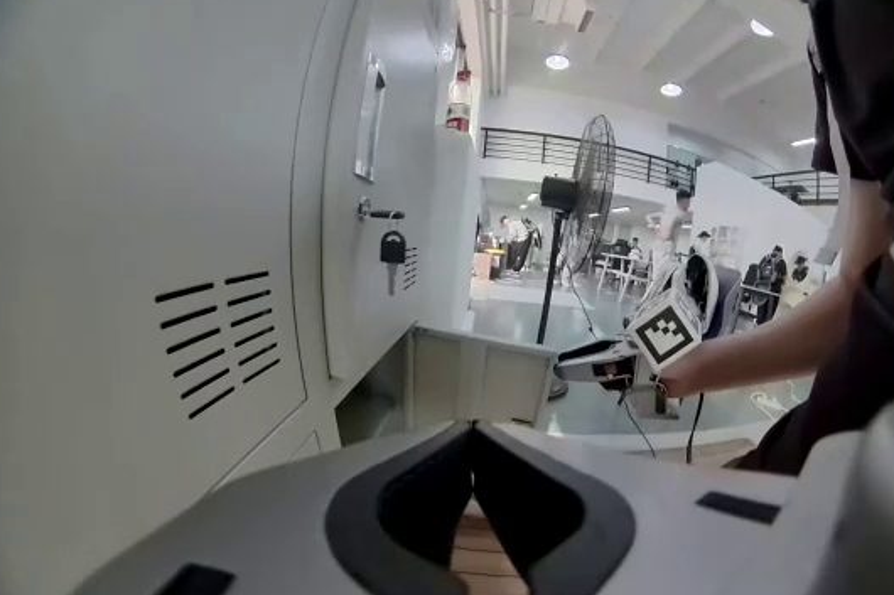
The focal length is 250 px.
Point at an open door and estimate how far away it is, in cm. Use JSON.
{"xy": [488, 376], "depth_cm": 43.2}
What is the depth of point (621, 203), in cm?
509.9
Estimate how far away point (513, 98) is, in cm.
491.4
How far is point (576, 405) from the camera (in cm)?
128.3
